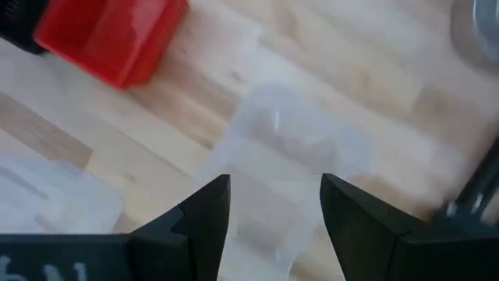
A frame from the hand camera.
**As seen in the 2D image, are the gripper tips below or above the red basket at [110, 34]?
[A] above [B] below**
[B]

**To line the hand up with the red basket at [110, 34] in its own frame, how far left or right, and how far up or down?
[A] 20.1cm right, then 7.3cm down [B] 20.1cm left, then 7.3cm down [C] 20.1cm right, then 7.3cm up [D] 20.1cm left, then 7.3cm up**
[D]

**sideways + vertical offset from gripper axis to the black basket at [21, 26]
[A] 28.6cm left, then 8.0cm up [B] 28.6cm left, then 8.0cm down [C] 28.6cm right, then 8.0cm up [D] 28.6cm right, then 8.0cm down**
[A]

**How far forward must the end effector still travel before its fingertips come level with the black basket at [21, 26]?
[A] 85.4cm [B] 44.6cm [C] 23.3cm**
[C]

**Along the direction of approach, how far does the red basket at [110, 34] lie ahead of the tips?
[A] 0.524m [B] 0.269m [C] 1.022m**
[B]

